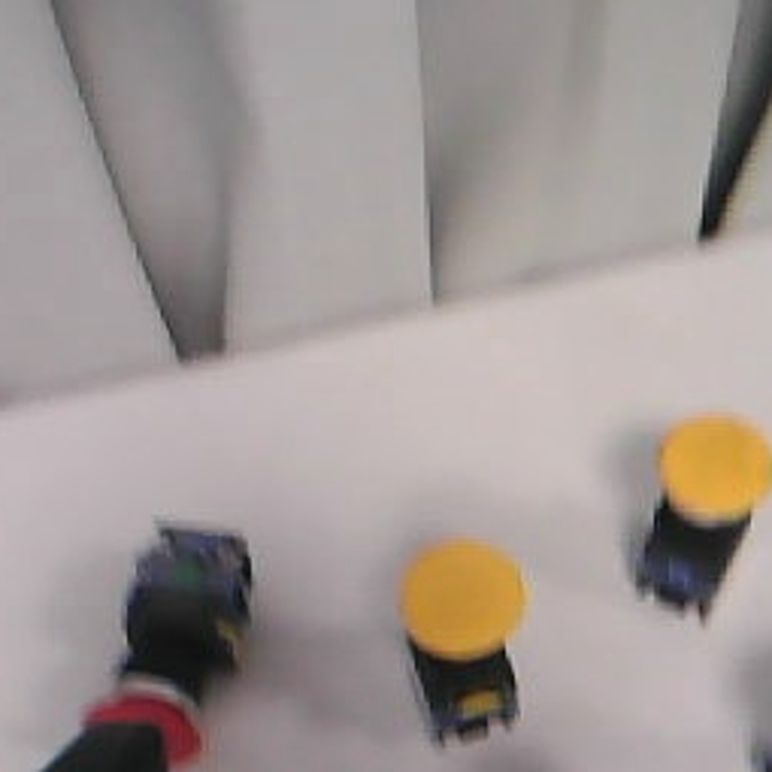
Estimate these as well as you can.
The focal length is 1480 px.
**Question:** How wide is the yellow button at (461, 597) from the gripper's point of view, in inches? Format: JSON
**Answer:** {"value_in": 1.5}

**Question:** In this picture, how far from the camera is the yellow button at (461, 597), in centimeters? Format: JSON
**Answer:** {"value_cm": 44.6}

